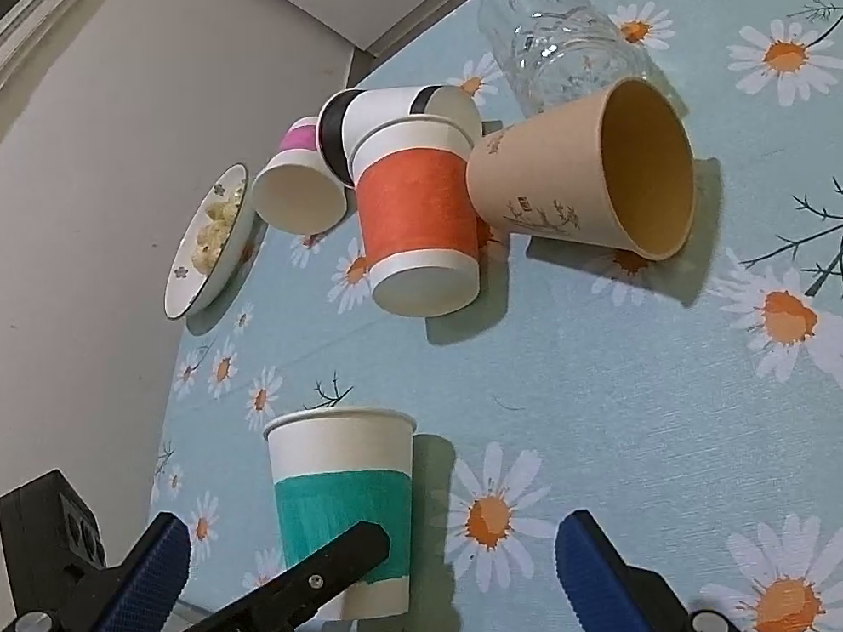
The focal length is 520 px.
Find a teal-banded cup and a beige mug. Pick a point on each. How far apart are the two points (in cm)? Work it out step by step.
Teal-banded cup: at (339, 464), depth ≈ 21.7 cm
Beige mug: at (599, 169), depth ≈ 15.1 cm
Offset across the image ≈ 13.7 cm
Depth offset = 21.7 - 15.1 = 6.6 cm
Straight-line distance = √(offset across the image² + depth offset²) = √(13.7² + 6.6²) = 15.2 cm
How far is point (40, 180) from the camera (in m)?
0.78
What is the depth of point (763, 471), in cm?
13.6
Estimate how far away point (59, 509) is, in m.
0.17
